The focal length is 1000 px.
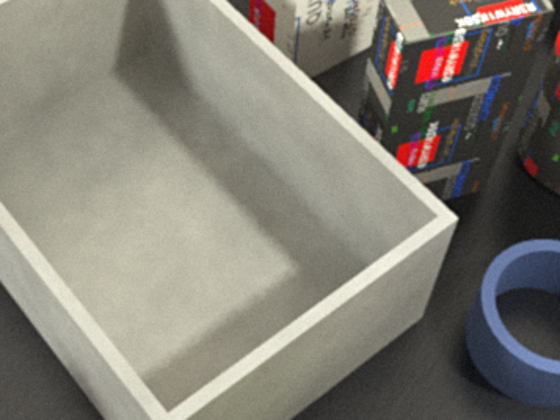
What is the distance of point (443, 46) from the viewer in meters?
0.556

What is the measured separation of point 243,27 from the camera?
62.5cm

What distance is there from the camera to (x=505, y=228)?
27.42 inches

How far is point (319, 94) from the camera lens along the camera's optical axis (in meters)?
0.598

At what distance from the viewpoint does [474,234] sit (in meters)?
0.692

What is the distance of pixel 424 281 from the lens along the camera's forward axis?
0.598 m

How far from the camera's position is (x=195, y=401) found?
48.8cm

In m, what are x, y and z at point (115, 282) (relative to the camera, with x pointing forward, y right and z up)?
(0.654, -0.108, -0.048)

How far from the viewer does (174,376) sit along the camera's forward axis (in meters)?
0.620

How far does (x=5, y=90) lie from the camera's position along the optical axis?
685 mm

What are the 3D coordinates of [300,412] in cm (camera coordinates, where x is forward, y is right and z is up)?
(61.5, 1.2, -12.4)
